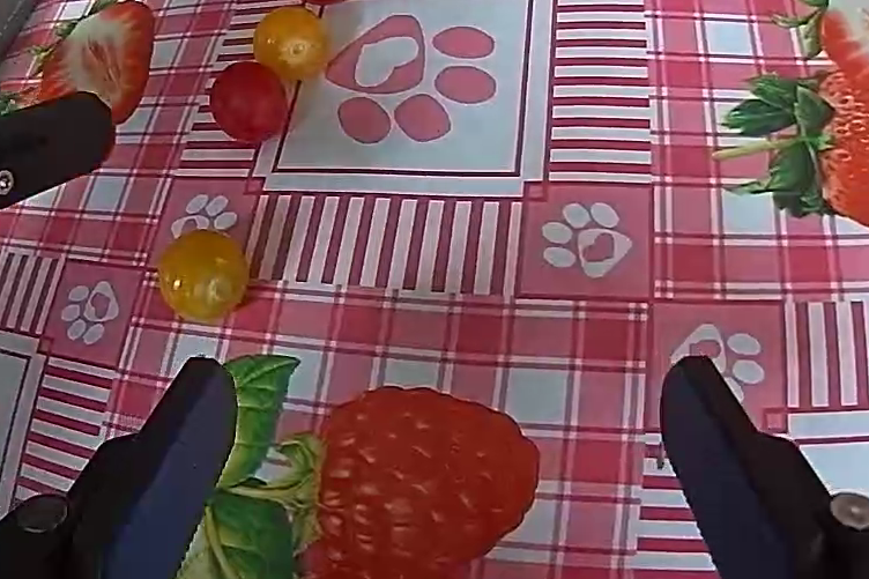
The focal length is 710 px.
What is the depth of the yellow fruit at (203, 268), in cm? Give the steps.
True size ~ 2.2 cm
Edges: (203, 228), (203, 323)
Size in pixels = 323 - 228 = 95 px
Distance from the camera = focal length * true size / size in pixels = 710 * 2.2 / 95 = 16.4 cm
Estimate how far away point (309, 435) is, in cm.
14.6
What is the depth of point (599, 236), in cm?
15.6
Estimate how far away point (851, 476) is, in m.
0.12
